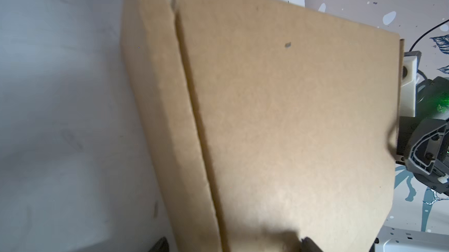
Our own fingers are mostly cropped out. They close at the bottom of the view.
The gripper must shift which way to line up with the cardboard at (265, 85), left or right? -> right
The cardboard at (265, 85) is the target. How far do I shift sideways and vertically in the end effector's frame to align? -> 1.4 cm right; 7.7 cm up
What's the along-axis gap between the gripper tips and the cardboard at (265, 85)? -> 1.4 cm
